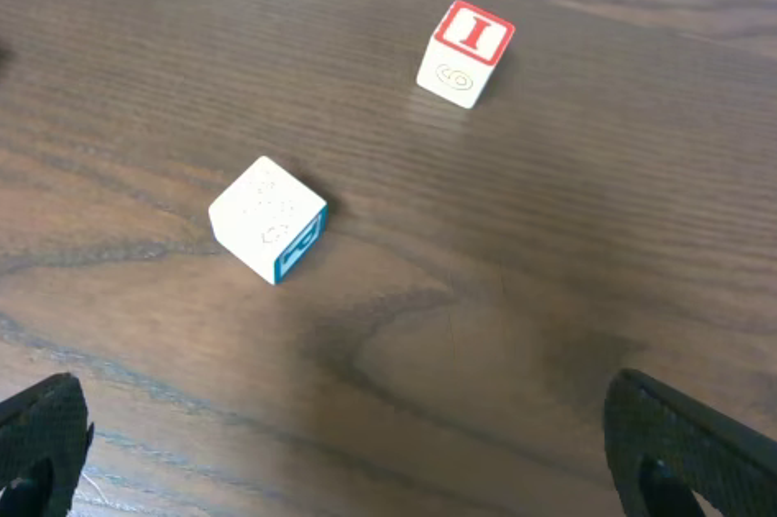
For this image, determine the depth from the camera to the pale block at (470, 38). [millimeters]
230 mm
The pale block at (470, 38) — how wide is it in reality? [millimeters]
29 mm
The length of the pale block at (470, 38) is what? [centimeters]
4 cm
